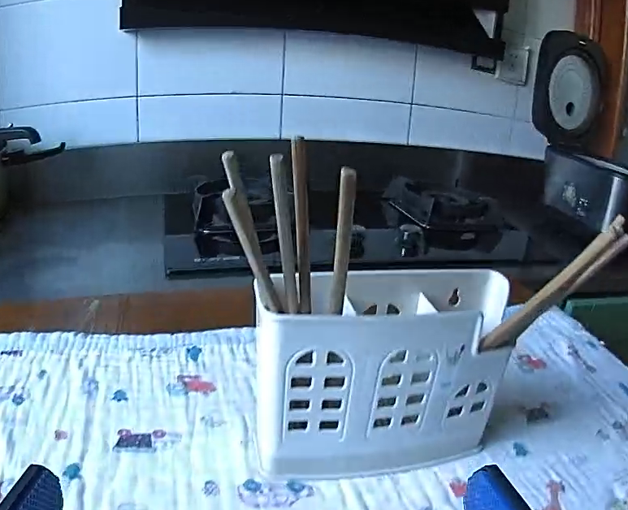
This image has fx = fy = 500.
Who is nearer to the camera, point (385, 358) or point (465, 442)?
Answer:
point (385, 358)
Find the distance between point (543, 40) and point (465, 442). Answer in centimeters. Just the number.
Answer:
107.3
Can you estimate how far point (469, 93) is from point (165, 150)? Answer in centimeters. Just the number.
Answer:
79.1
